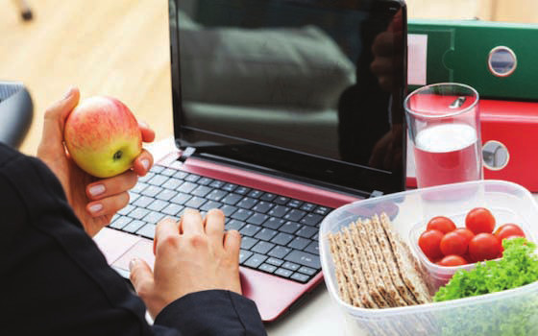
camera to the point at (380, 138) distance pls 1196 mm.
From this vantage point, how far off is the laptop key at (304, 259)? Estimated at 1141 mm.
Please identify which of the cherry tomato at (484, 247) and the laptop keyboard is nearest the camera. Should be the cherry tomato.
